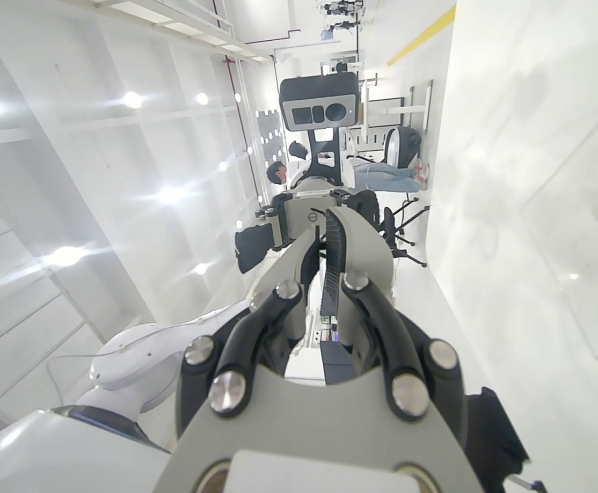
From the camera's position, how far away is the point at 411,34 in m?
2.500

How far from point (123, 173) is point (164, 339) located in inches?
189.86

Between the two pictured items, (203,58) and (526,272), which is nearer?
(526,272)

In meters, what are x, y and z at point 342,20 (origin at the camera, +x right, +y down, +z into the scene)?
(1.079, -5.622, 5.288)

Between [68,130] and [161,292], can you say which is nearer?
[68,130]

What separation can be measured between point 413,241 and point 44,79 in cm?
541.3

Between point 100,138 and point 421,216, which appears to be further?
point 100,138

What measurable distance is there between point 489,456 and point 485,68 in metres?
0.800

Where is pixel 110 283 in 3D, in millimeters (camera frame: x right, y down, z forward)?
(-3176, 587, 4506)

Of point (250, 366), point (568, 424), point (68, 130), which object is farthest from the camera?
point (68, 130)

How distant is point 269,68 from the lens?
6263mm

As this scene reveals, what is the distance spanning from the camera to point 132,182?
434.3 cm

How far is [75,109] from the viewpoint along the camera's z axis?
371.1 cm

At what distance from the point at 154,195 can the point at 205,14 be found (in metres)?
4.386

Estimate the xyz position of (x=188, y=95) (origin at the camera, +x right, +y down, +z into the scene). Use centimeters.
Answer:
(-239.5, -335.7, 518.8)

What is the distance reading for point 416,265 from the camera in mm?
2762

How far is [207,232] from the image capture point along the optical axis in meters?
5.768

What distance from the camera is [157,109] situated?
15.194 ft

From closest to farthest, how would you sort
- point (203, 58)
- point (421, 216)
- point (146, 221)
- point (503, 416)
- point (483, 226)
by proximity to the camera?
1. point (483, 226)
2. point (503, 416)
3. point (421, 216)
4. point (146, 221)
5. point (203, 58)

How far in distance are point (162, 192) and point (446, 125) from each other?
536.0 cm

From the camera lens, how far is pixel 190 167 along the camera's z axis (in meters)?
5.289

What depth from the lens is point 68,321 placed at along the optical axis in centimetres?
430.7

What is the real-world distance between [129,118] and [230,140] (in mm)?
2386
